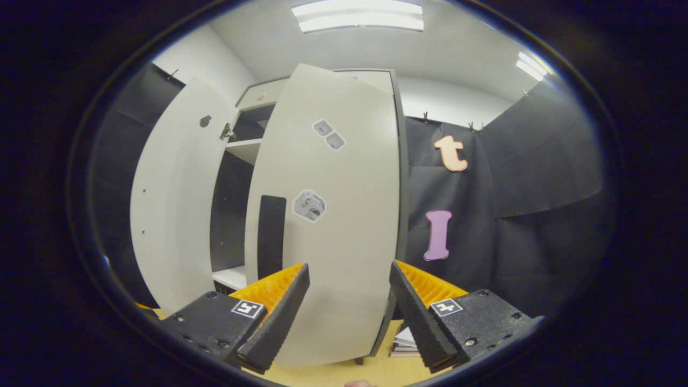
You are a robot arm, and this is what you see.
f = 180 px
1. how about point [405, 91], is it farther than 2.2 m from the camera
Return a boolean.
false
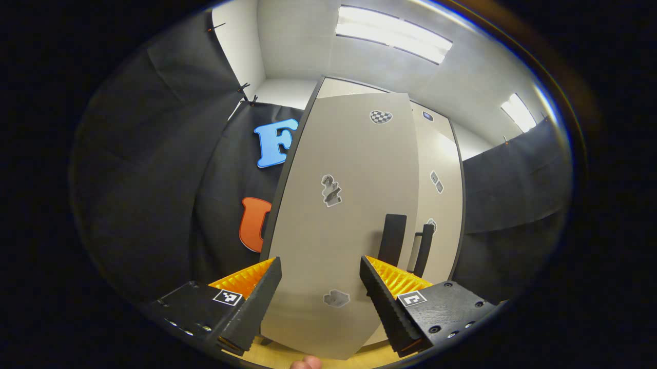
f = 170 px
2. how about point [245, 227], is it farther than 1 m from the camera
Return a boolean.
false
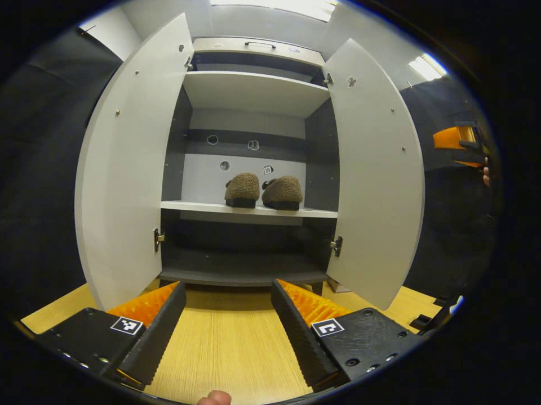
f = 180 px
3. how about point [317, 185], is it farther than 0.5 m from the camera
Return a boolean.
true
